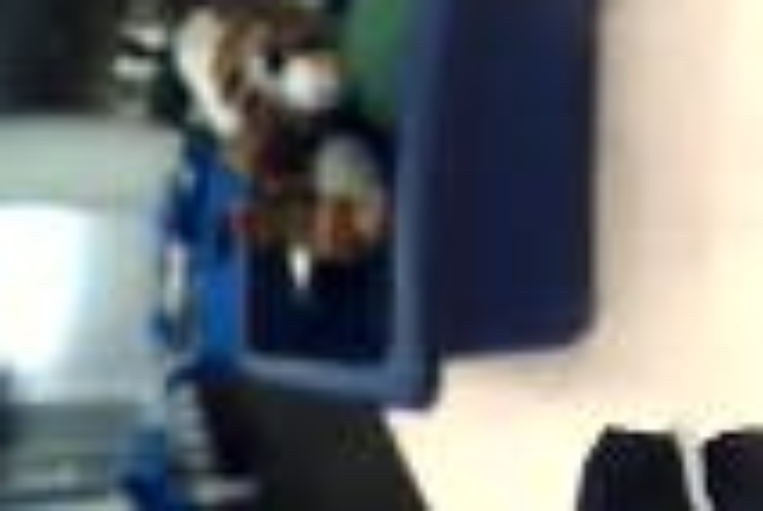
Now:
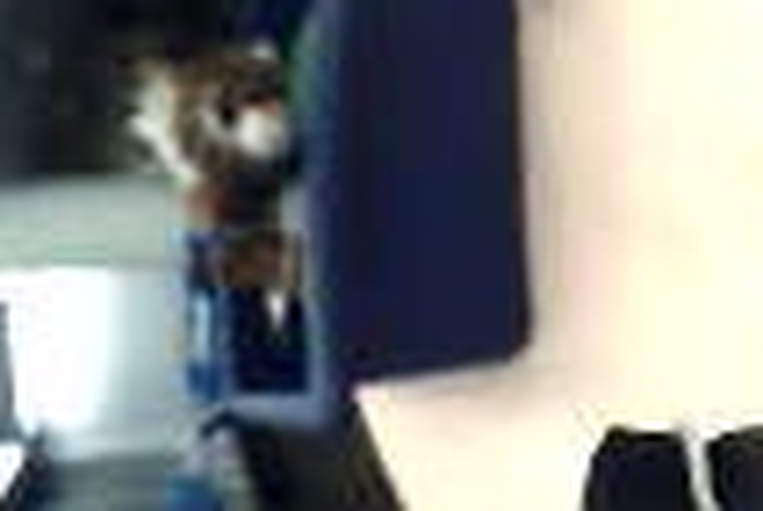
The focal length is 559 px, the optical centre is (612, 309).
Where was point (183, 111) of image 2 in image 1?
[224, 54]
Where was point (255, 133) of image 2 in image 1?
[302, 84]
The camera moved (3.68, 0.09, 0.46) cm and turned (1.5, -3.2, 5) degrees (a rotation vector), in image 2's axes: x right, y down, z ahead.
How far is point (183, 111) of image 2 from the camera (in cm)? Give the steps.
Match in image 1: (224, 54)
Lens distortion: too large to triangulate
Depth ~ 24.8 cm
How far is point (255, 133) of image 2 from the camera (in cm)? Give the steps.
Match in image 1: (302, 84)
Lens distortion: too large to triangulate
Depth ~ 27.6 cm
